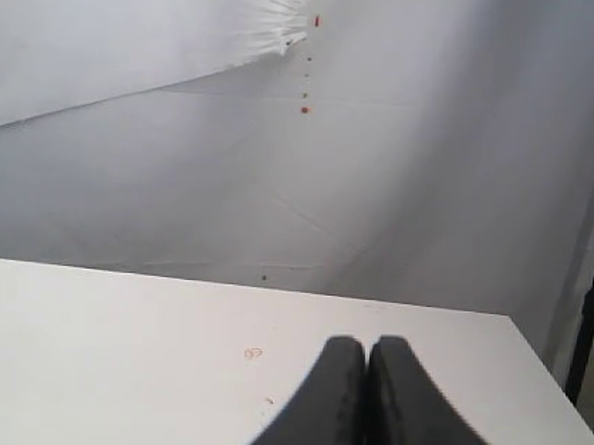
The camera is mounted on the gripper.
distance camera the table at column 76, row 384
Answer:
0.527 meters.
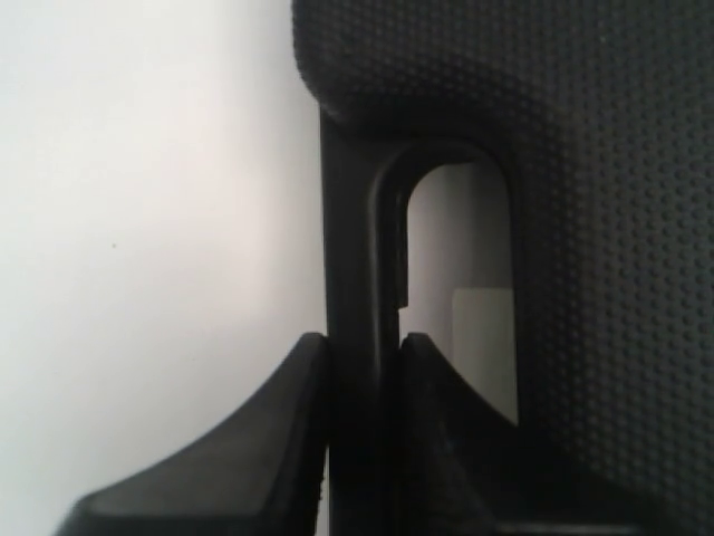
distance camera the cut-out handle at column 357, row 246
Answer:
0.105 meters.
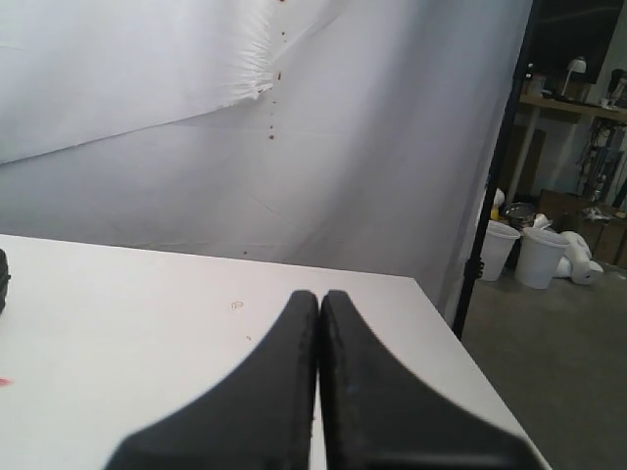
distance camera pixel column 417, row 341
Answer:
0.604 meters.
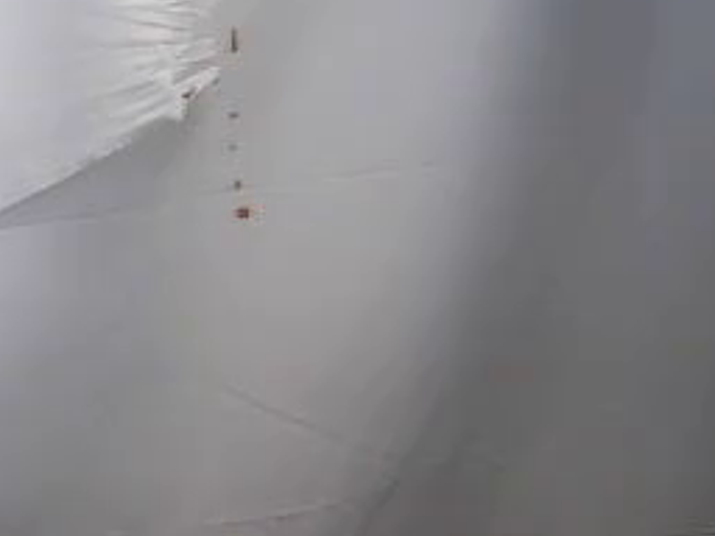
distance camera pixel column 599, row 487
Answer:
1.106 meters.
